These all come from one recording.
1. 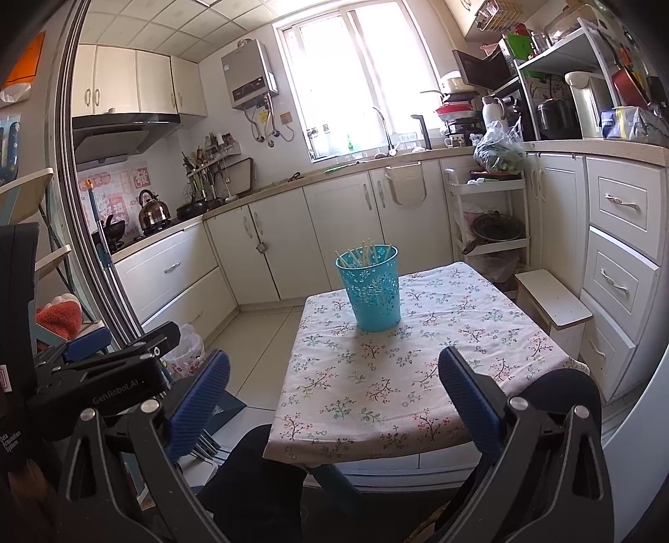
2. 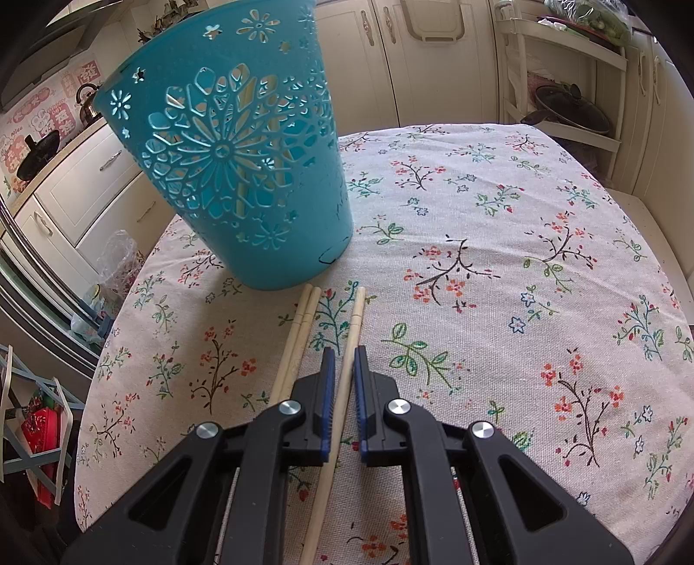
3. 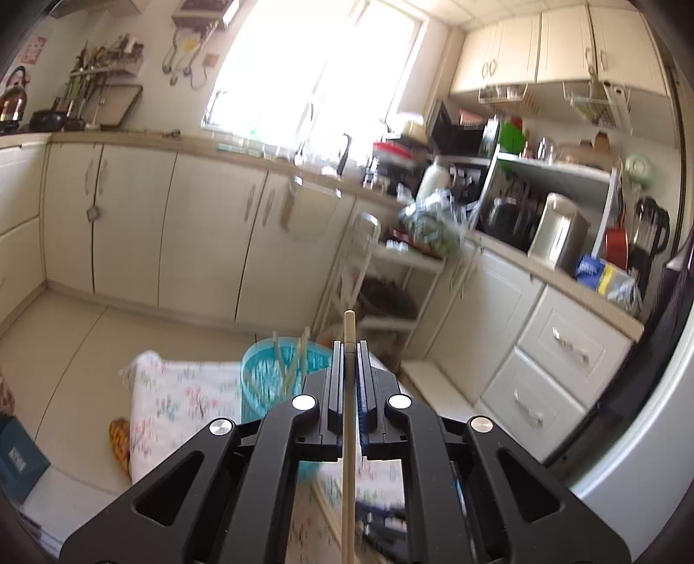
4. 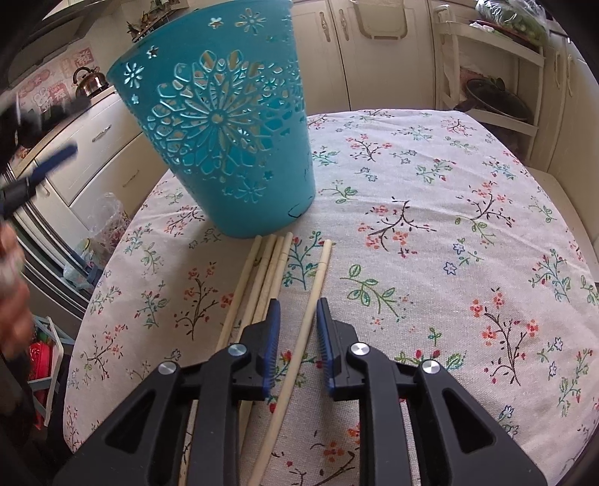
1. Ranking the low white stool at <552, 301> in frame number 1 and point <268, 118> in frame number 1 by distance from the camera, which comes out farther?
Point <268, 118> in frame number 1
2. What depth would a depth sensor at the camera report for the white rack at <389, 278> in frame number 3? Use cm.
120.7 cm
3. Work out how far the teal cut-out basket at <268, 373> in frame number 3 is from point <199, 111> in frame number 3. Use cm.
151.2 cm
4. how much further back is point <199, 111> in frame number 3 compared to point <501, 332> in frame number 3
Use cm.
32.8 cm
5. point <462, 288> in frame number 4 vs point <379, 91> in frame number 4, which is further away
Point <379, 91> in frame number 4
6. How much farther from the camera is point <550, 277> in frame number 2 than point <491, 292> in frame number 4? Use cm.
2.2 cm
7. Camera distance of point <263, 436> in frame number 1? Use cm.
38.6 cm
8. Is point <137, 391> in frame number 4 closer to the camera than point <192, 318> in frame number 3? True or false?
True
